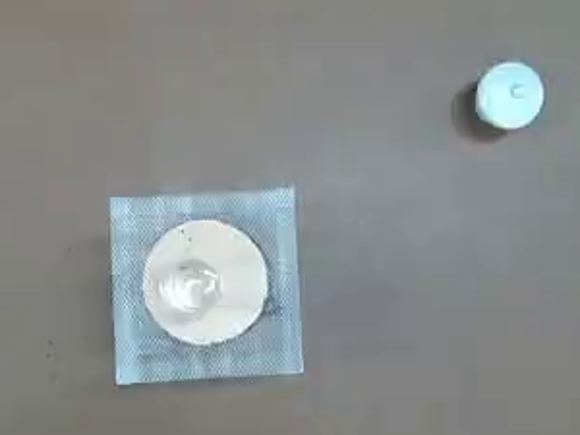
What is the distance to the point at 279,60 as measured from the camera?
0.645 meters

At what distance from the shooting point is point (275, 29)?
64.8 centimetres

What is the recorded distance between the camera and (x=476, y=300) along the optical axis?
63.7cm

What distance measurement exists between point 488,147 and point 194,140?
0.797 feet

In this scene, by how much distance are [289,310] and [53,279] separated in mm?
225

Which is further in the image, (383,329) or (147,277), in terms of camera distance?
(383,329)

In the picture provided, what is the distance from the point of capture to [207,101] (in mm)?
637

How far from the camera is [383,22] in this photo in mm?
655

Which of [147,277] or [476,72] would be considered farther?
[476,72]

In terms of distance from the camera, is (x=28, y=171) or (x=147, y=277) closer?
(x=147, y=277)

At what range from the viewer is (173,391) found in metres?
0.610

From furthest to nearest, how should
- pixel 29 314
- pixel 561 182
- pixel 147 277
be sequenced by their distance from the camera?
pixel 561 182, pixel 29 314, pixel 147 277

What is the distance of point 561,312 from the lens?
64.1 cm

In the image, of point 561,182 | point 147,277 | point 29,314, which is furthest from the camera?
point 561,182

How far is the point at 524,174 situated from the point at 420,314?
0.143m

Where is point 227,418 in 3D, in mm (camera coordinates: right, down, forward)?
(-52, 168, 612)

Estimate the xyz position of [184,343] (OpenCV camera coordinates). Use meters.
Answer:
(-0.071, 0.084, 0.494)

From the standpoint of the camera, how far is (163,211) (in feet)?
1.656

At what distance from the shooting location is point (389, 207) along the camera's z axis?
640 millimetres

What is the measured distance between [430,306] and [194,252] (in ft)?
0.759

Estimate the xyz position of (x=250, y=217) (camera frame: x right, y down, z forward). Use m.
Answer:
(-0.027, 0.001, 0.508)

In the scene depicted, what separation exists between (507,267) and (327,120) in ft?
0.630

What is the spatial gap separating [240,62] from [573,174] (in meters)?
0.289
